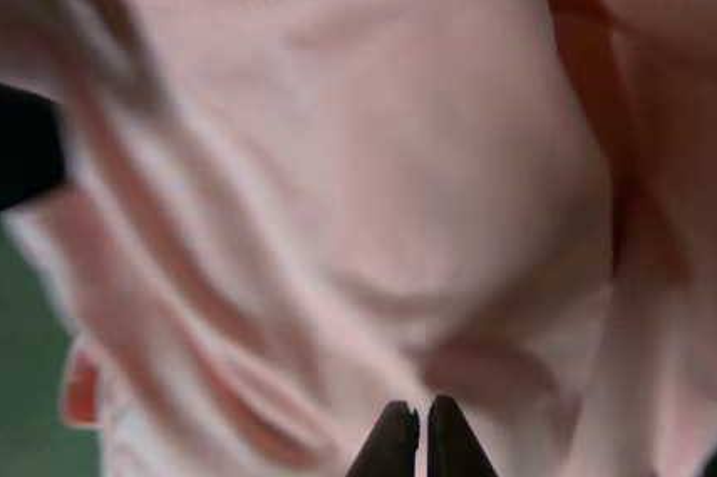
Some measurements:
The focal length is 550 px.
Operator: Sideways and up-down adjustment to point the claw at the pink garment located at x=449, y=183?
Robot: right: 6mm and up: 33mm
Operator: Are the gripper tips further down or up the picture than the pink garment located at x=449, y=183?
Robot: down
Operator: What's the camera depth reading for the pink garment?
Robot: 121mm
